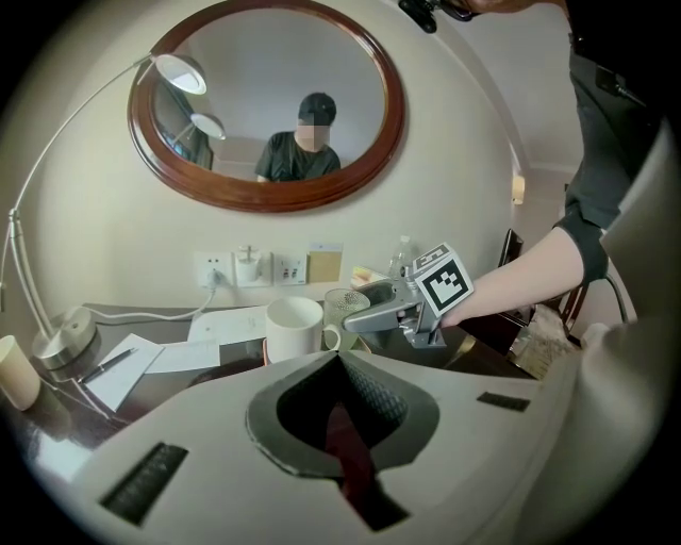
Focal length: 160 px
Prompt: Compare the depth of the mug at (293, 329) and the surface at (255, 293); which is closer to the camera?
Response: the mug at (293, 329)

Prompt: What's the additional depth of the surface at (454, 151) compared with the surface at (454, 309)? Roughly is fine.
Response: 36 cm

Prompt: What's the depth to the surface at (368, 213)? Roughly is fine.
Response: 47 cm

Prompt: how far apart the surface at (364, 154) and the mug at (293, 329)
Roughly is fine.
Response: 46 cm

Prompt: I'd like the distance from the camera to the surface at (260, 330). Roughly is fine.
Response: 31 cm

